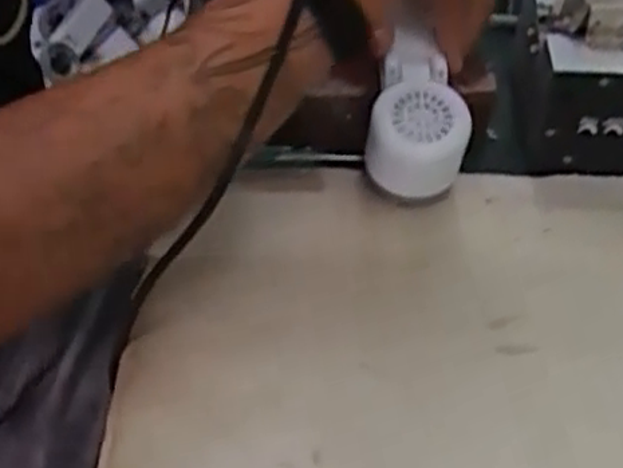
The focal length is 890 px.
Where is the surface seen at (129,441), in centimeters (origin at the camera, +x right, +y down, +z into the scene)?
(-8.6, 9.8, 42.2)

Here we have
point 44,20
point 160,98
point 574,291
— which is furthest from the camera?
point 44,20

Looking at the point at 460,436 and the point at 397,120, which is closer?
the point at 460,436

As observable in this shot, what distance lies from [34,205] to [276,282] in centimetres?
14.9

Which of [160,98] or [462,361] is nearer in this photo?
[160,98]

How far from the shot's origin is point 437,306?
48.3cm

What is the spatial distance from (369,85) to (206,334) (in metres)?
0.197

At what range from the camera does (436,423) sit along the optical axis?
1.438 feet

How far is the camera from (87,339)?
0.588 metres

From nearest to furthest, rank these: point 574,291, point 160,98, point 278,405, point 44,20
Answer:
point 160,98, point 278,405, point 574,291, point 44,20

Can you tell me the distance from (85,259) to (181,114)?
80 millimetres

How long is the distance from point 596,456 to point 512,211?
0.533 ft

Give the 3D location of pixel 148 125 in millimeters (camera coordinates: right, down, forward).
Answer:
(-70, -47, 388)

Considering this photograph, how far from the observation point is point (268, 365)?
1.470ft

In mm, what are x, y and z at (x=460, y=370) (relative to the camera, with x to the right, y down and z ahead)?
(77, 71, 459)

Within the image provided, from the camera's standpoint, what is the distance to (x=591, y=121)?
1.749 ft

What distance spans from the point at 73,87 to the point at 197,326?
14.2cm

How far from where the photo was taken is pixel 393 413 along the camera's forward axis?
43.6 centimetres

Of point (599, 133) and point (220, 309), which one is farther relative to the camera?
point (599, 133)

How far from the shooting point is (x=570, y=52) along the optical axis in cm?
53.2

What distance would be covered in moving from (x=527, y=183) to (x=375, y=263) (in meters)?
0.124

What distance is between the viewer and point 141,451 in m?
0.419

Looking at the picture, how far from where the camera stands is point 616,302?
0.496m
